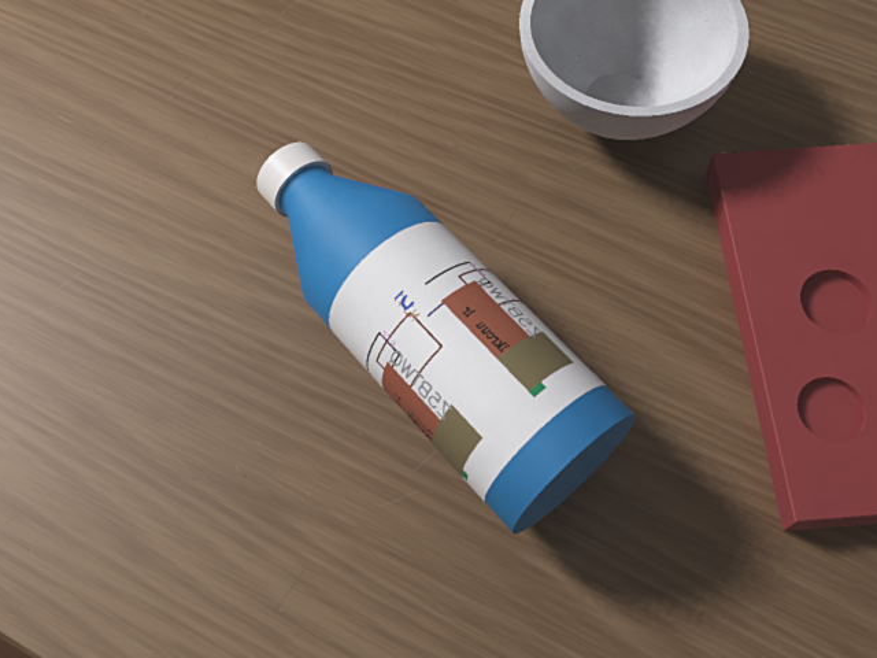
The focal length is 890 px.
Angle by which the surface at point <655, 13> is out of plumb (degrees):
31 degrees
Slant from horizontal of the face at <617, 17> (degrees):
55 degrees
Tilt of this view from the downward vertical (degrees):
25 degrees
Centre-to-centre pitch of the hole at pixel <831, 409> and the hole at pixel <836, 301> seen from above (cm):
4.9 cm
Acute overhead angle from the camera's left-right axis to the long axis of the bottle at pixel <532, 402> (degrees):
50 degrees
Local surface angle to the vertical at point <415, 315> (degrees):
72 degrees
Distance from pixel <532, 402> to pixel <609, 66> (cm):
21.1 cm
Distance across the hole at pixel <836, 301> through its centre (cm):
3.0 cm
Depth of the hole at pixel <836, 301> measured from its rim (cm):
0.5 cm
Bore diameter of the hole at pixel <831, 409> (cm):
2.7 cm
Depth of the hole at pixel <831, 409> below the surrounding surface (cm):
0.4 cm
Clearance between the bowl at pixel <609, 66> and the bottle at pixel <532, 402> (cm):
7.4 cm
